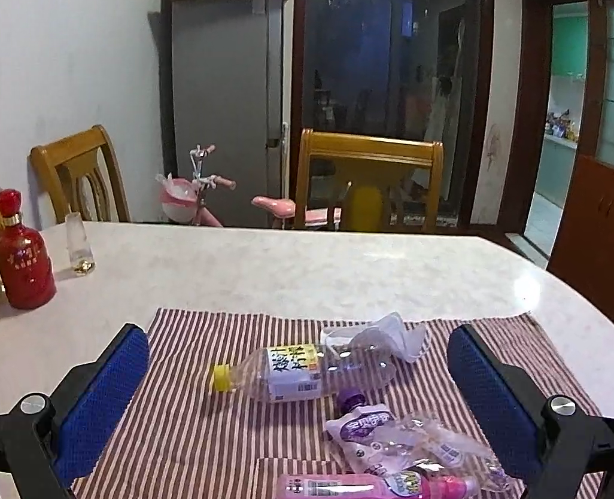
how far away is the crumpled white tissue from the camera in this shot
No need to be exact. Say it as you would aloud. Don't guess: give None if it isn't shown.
three hundred ninety-three millimetres
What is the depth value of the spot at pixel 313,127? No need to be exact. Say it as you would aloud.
two thousand six hundred nine millimetres
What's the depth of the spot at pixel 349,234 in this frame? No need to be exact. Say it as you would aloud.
eight hundred ten millimetres
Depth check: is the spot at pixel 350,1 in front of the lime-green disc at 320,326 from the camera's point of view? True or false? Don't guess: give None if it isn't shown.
None
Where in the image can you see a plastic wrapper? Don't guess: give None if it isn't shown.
418,440
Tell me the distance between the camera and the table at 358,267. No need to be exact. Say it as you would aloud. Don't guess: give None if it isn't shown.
six hundred seventy-nine millimetres
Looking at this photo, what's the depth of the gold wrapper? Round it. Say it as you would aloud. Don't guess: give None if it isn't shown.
None
